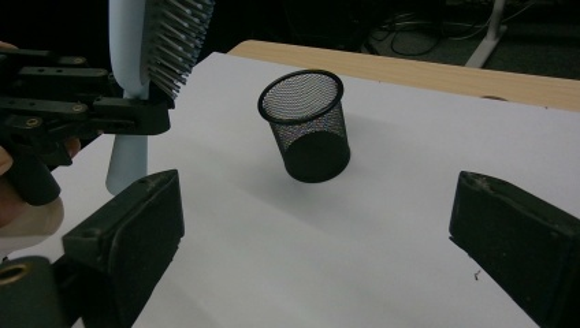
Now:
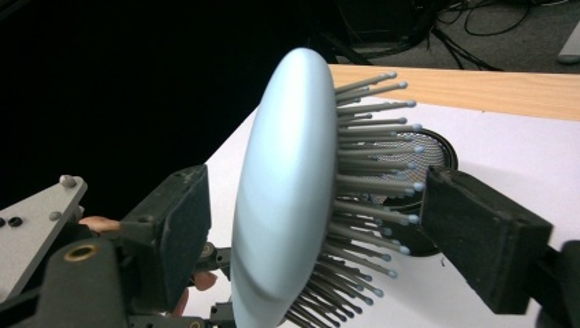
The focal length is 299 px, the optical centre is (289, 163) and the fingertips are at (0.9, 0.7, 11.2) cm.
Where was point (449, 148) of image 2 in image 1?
[341, 86]
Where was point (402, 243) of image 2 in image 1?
[287, 164]
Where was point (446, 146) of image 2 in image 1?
[340, 85]
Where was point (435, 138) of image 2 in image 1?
[331, 77]
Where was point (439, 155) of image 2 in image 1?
[333, 90]
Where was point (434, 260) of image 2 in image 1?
[330, 186]
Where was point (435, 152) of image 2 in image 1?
[331, 88]
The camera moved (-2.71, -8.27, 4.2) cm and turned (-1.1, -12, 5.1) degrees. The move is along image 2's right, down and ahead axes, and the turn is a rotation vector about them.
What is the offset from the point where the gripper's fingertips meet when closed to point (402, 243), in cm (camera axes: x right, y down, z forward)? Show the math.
Match in image 1: (287, 164)
Lens distortion: small
Corrected for the turn = (287, 164) rotated by (1.1, 12, -5.1) degrees = (350, 156)
Parallax in y = 156 - 243 = -87 px
Pixels from centre = 156 - 163 = -7 px
Depth = (focal length × move down - pixels from centre × move ahead) / parallax = (299 × (-8.27) - (-7) × 4.2) / (-87) = (-2472.73 - (-29.4)) / (-87) = -2443.33 / (-87) = 28.1 cm
Right of the camera ≈ 10.7 cm
Down from the camera ≈ 7.6 cm
Offset = (right, down, depth) - fingertips = (10.7, 7.6, 28.1) - (0.9, 0.7, 11.2) = (9.8, 6.9, 16.9) cm
Would the fingertips close on that exact spot? no
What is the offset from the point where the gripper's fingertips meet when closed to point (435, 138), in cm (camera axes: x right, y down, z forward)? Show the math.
Match in image 1: (331, 77)
Lens distortion: small
Corrected for the turn = (331, 77) rotated by (1.1, 12, -5.1) degrees = (389, 60)
Parallax in y = 60 - 138 = -78 px
Pixels from centre = 60 - 163 = -103 px
Depth = (focal length × move down - pixels from centre × move ahead) / parallax = (299 × (-8.27) - (-103) × 4.2) / (-78) = (-2472.73 - (-432.6)) / (-78) = -2040.13 / (-78) = 26.2 cm
Right of the camera = (x - centre x) × depth / focal length = (435 - 289) × 26.2 / 299 = 12.8 cm
Down from the camera = (y - centre y) × depth / focal length = (138 - 163) × 26.2 / 299 = -2.2 cm
Offset = (right, down, depth) - fingertips = (12.8, -2.2, 26.2) - (0.9, 0.7, 11.2) = (11.9, -2.9, 15.0) cm
Would the fingertips close on that exact spot? no
